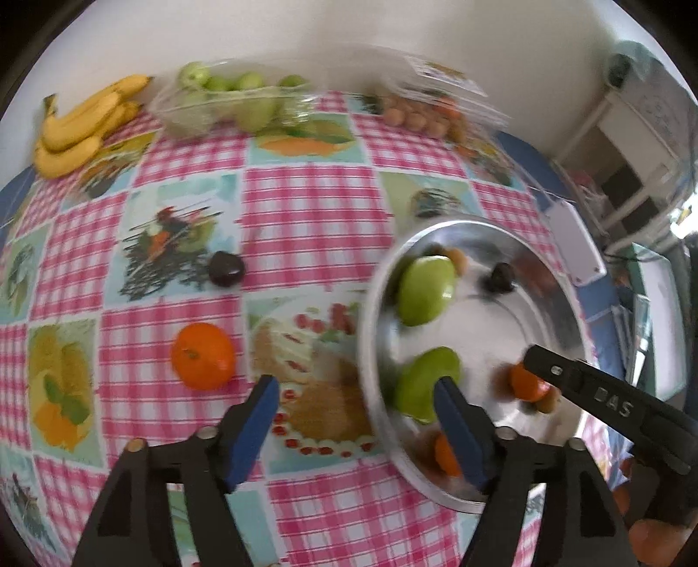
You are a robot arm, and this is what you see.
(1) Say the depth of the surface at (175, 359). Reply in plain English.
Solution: The surface at (175, 359) sits 0.12 meters from the camera.
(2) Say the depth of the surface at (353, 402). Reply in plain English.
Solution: The surface at (353, 402) sits 0.17 meters from the camera.
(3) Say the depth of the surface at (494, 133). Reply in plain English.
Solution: The surface at (494, 133) sits 0.28 meters from the camera.
